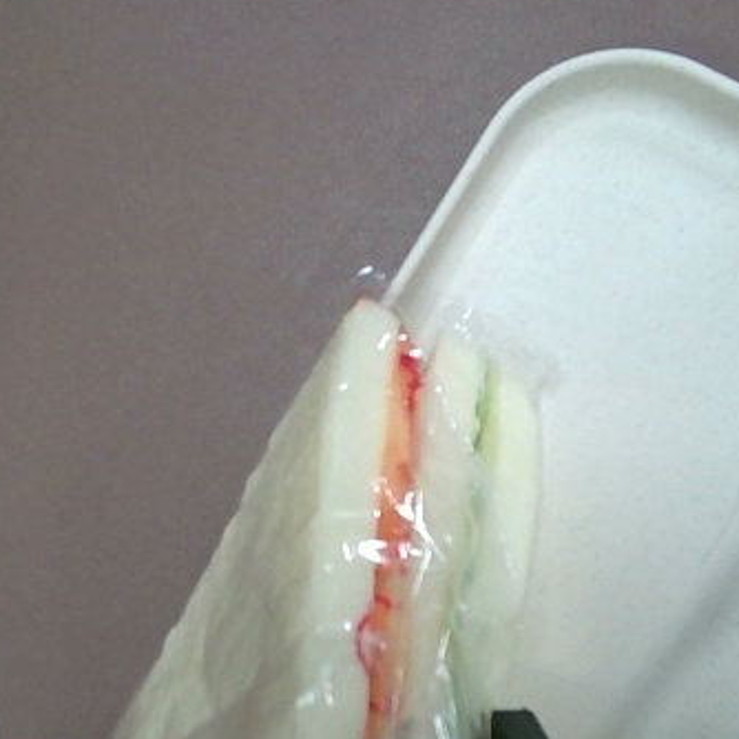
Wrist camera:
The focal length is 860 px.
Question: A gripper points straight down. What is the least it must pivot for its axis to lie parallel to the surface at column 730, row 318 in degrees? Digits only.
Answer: 89

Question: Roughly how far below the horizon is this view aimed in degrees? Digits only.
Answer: 80

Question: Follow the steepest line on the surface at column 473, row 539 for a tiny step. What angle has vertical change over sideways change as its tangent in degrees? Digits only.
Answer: 56

